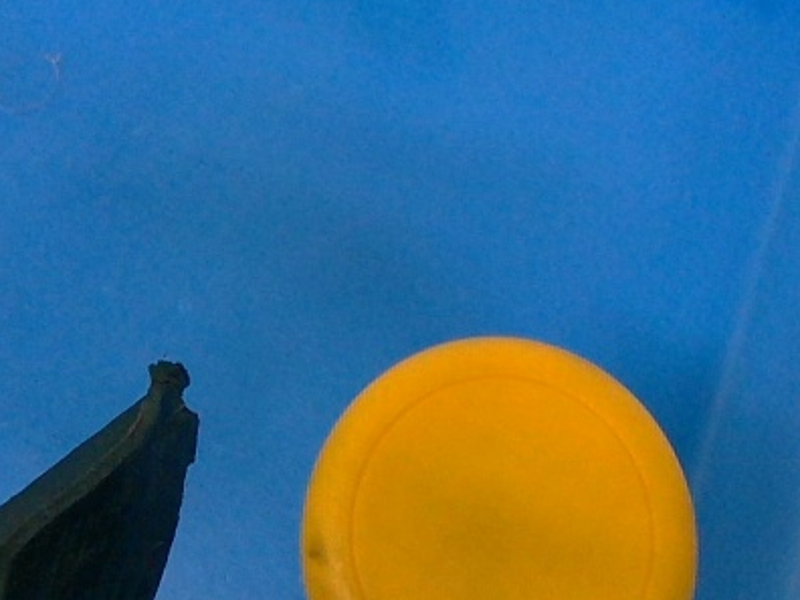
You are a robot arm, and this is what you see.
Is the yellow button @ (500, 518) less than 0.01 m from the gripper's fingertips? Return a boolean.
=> false
